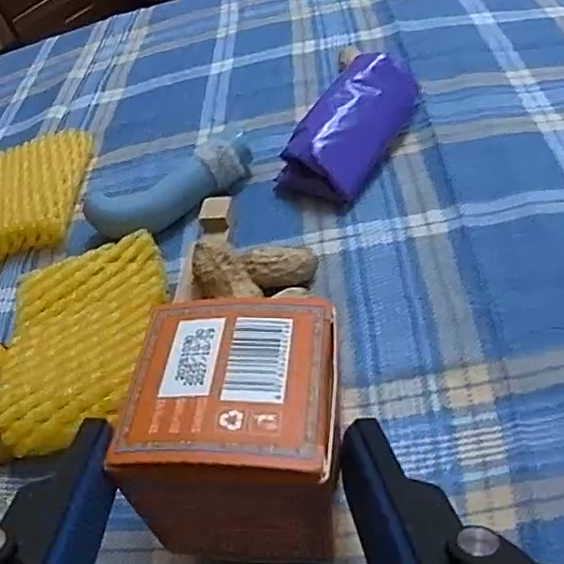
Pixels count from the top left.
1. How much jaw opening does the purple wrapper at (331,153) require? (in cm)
It measures about 3.4 cm.
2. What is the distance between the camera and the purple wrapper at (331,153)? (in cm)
Looks like 20.8 cm.
